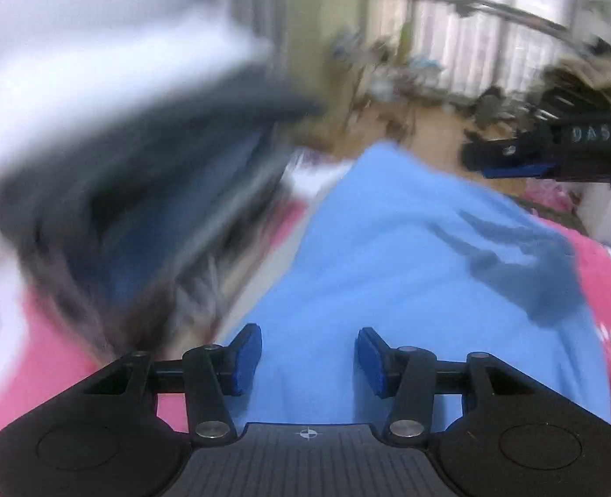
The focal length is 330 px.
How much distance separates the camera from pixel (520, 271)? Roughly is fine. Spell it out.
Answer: two hundred millimetres
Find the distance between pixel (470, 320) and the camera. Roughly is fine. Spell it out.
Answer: one hundred seventy-four millimetres
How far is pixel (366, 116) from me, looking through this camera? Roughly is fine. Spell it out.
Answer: two thousand seventy millimetres
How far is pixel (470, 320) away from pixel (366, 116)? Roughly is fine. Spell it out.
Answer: two thousand one hundred thirty-six millimetres
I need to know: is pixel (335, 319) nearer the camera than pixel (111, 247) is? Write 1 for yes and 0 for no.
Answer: 0
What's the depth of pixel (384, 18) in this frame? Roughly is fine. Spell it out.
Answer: two thousand two hundred sixty-five millimetres
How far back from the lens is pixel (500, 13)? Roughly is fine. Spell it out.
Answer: one thousand seven hundred seventy-three millimetres
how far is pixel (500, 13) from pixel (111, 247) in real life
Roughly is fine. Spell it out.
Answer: two thousand nine hundred ninety-seven millimetres
